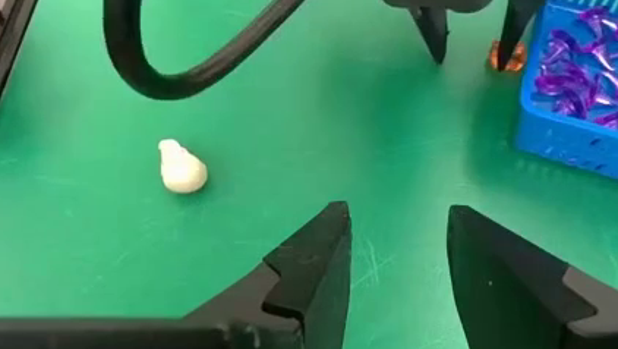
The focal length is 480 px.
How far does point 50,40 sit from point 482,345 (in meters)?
0.34

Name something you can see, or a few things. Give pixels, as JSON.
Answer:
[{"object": "tiny orange trinket", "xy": [519, 57]}]

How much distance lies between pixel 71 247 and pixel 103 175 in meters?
0.04

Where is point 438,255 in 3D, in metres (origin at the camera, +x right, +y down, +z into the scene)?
(0.065, 0.041, 0.237)

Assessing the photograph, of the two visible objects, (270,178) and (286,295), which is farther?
(270,178)

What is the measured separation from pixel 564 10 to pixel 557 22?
1.2cm

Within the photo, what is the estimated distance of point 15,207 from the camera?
0.27m

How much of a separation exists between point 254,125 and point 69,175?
10.4 cm

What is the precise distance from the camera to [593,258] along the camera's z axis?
0.23 meters

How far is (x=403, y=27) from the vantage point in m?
0.31

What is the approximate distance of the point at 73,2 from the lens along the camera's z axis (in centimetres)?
34.0

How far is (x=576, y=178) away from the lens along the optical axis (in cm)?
25.1

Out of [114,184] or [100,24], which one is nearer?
[114,184]

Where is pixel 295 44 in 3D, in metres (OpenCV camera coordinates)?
(-0.008, -0.085, 0.309)

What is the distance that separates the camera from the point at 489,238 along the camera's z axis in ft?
0.27

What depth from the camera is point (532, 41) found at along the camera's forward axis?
0.25 m

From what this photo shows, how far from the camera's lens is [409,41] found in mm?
304

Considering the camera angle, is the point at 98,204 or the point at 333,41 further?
the point at 333,41
